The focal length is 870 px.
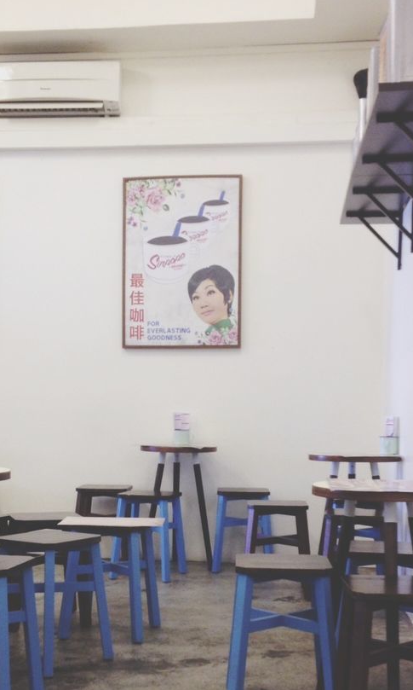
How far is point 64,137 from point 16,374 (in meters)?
1.71

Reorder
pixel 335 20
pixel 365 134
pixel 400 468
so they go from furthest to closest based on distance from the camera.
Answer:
pixel 335 20
pixel 400 468
pixel 365 134

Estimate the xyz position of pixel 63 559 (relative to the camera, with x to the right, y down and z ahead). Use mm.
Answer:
(-661, 989, 3955)

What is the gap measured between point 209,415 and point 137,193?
1.65 m

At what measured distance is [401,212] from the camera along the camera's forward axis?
4931 mm

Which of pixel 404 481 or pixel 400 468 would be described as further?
pixel 400 468

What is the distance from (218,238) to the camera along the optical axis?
241 inches

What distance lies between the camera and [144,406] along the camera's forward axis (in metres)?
6.16

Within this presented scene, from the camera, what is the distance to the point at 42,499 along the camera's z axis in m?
6.18

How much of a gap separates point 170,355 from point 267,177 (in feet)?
4.61

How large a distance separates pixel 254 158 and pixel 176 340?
1377 mm

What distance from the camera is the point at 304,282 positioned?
605cm

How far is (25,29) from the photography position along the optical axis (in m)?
6.01

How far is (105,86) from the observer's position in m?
6.12

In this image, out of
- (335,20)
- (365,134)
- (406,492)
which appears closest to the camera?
(406,492)

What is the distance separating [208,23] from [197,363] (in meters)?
2.23

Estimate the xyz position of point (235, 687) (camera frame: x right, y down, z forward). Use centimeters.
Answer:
(9, 112, 276)

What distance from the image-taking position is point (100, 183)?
632 centimetres

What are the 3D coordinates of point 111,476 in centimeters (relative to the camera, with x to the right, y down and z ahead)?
(-67, 94, 615)

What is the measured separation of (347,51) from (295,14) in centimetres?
55

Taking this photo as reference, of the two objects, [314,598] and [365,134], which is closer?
[314,598]

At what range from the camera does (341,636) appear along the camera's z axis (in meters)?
2.72

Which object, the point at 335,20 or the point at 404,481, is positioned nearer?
the point at 404,481
